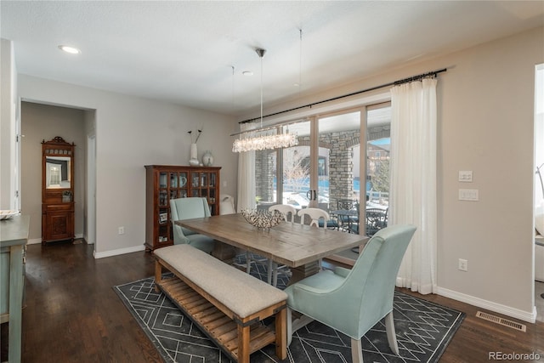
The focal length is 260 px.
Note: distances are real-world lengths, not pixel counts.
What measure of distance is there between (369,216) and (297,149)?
5.56 ft

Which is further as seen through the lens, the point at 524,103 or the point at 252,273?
the point at 252,273

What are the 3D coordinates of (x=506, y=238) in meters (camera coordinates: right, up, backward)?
(2.20, -0.53, -2.42)

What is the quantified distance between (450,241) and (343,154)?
1718 mm

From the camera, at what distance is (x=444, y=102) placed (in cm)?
278

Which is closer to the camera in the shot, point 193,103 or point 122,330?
point 122,330

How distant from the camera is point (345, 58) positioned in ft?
9.47

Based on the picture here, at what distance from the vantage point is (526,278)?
91.4 inches

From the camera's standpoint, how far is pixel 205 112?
5227 millimetres

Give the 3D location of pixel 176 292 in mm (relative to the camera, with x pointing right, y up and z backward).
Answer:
(-933, -1086, -2520)

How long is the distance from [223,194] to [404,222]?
362 cm

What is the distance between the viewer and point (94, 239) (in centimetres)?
423

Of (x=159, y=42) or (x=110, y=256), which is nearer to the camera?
(x=159, y=42)

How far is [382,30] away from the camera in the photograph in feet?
7.64

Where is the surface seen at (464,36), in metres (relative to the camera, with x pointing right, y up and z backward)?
(1.81, 1.36, -2.43)

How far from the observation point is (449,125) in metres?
2.76

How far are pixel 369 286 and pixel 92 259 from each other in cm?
405

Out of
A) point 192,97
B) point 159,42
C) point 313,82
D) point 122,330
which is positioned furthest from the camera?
point 192,97

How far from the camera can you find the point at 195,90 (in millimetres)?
4000

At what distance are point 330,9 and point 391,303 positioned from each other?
7.55 feet

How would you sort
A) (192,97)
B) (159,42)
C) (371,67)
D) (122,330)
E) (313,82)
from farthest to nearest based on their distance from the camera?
(192,97) → (313,82) → (371,67) → (159,42) → (122,330)

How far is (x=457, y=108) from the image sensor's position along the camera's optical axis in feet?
8.86

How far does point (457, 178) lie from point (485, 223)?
1.62 feet
